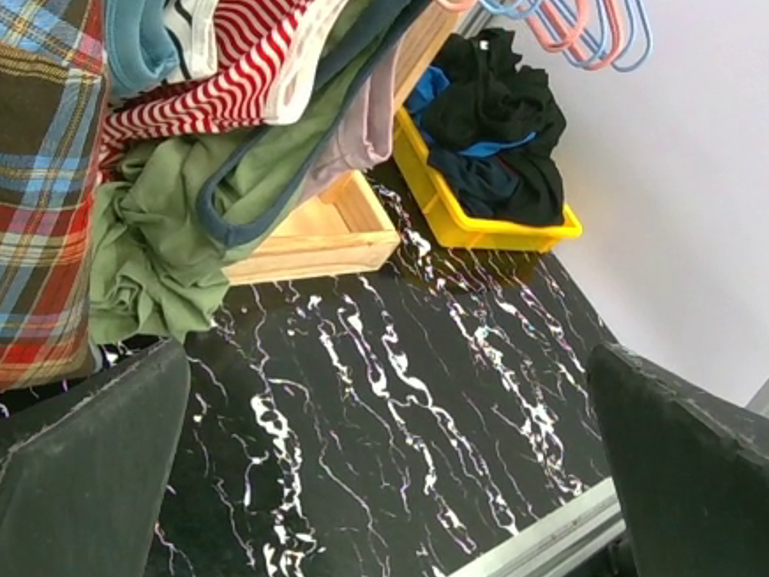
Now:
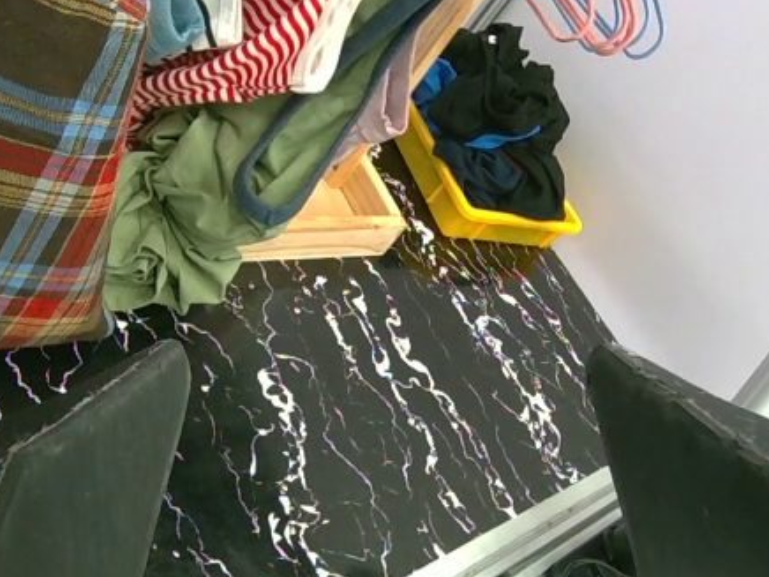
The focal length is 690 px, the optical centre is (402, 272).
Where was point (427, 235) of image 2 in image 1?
[424, 246]
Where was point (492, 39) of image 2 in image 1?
[484, 45]
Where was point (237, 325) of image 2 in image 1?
[229, 351]
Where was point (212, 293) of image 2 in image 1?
[197, 321]
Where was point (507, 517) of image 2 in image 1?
[508, 535]
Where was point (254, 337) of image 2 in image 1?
[247, 363]
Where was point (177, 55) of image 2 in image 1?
[152, 89]
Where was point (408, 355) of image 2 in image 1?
[405, 372]
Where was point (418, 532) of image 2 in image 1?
[418, 555]
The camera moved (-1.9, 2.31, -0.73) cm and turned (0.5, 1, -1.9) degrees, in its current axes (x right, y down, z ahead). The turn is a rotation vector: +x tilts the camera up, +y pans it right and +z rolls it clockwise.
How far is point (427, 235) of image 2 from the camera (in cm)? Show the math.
In image 1: (424, 246)
Lens distortion: small
Corrected for the turn = (424, 246) rotated by (-0.5, -1, 1.9) degrees = (413, 253)
Disparity in y = 253 − 235 = 18 px
Pixels from centre = 253 − 272 = -19 px
Depth = (focal length × move down − pixels from centre × move ahead) ÷ disparity = (690 × 2.31 − (-19) × (-0.73)) ÷ 18 = (1593.9 − 13.87) ÷ 18 = 1580.03 ÷ 18 = 87.8 cm
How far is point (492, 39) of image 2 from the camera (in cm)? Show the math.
In image 1: (484, 45)
Lens distortion: small
Corrected for the turn = (484, 45) rotated by (-0.5, -1, 1.9) degrees = (479, 55)
Disparity in y = 55 − 39 = 16 px
Pixels from centre = 55 − 272 = -217 px
Depth = (focal length × move down − pixels from centre × move ahead) ÷ disparity = (690 × 2.31 − (-217) × (-0.73)) ÷ 16 = (1593.9 − 158.41) ÷ 16 = 1435.49 ÷ 16 = 89.7 cm
